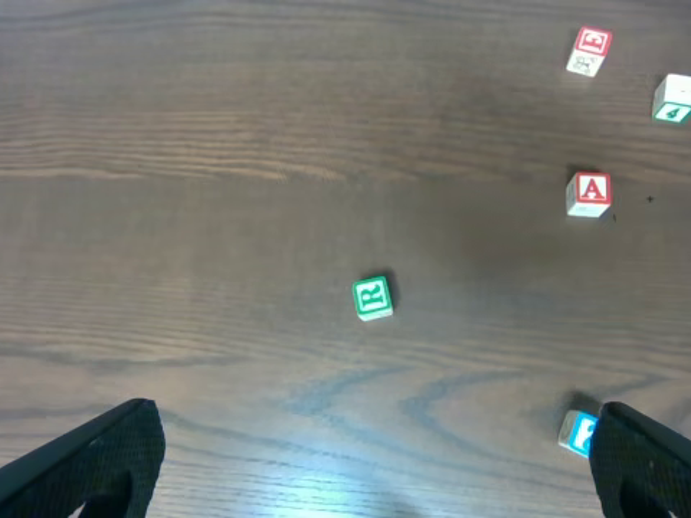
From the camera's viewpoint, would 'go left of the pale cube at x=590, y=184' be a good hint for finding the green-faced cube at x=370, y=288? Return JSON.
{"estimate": "yes"}
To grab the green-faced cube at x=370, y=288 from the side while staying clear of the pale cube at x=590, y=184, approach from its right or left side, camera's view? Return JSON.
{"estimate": "left"}
